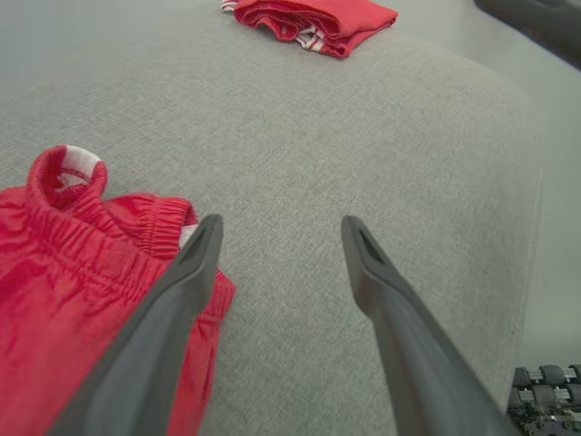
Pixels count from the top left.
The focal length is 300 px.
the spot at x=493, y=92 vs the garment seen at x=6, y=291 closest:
The garment seen at x=6, y=291
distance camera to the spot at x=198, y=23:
0.339 m
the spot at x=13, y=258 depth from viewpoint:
0.108 m
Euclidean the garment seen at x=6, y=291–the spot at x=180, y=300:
0.087 m
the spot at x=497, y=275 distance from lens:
0.208 m
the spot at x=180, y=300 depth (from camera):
0.070 m
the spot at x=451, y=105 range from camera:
0.306 m
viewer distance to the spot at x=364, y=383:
0.149 m
